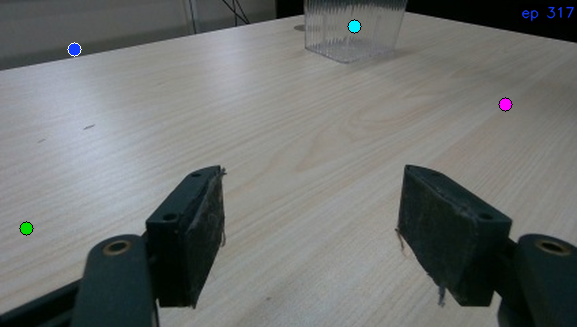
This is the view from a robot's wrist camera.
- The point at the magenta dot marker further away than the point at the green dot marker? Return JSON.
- {"value": true}
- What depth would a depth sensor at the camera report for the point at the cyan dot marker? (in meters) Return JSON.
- {"value_m": 0.340}
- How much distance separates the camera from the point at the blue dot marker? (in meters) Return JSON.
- {"value_m": 1.220}
